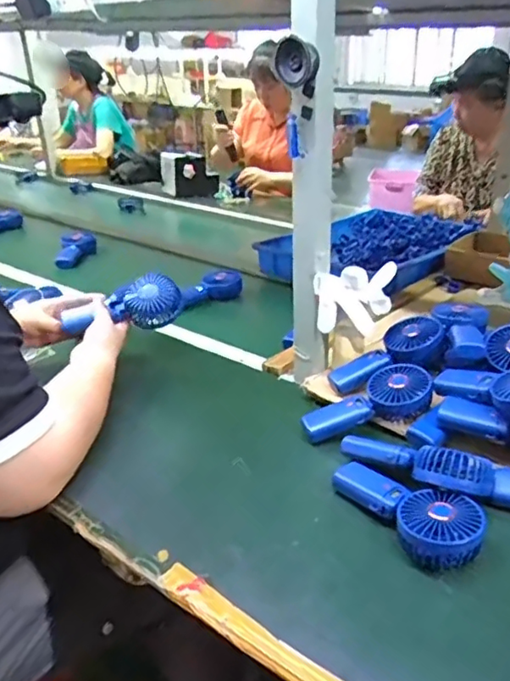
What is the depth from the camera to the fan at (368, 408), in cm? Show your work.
Edges: (301, 419), (432, 385)
Physical size parallel to the image plane ~ 18.6 cm
Size in the image = sqrt((432 - 301)**2 + (419 - 385)**2) = 135 px
Focal length ~ 590 px
Distance from the camera = focal length * physical size / size in the image = 590 * 18.6 / 135 = 81.3 cm
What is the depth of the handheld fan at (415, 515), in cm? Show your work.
Edges: (332, 483), (486, 532)
Physical size parallel to the image plane ~ 17.6 cm
Size in the image = sqrt((486 - 332)**2 + (532 - 483)**2) = 162 px
Distance from the camera = focal length * physical size / size in the image = 590 * 17.6 / 162 = 64.1 cm
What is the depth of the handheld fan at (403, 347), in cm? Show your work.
Edges: (329, 373), (445, 335)
Physical size parallel to the image plane ~ 18.2 cm
Size in the image = sqrt((445 - 329)**2 + (373 - 335)**2) = 122 px
Distance from the camera = focal length * physical size / size in the image = 590 * 18.2 / 122 = 88.0 cm
